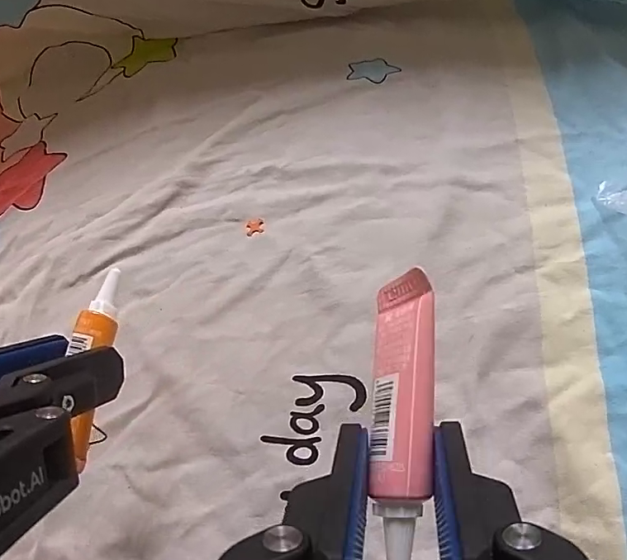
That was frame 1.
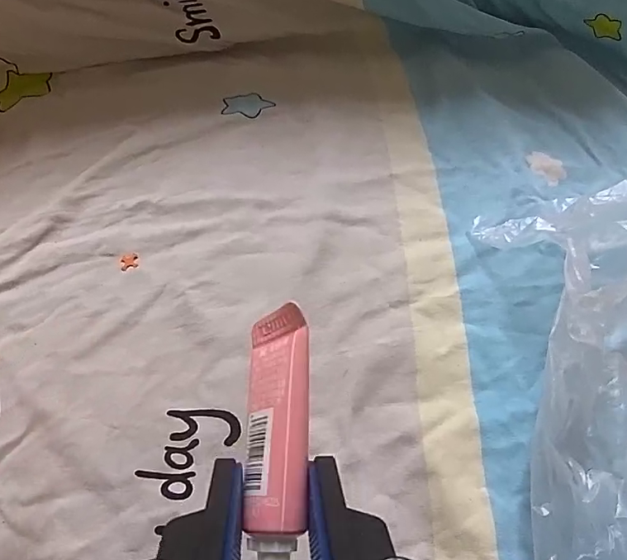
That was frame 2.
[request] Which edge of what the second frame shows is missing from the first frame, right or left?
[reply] right
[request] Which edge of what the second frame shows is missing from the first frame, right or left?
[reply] right
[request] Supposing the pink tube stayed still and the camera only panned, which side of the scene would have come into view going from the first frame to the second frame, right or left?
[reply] right
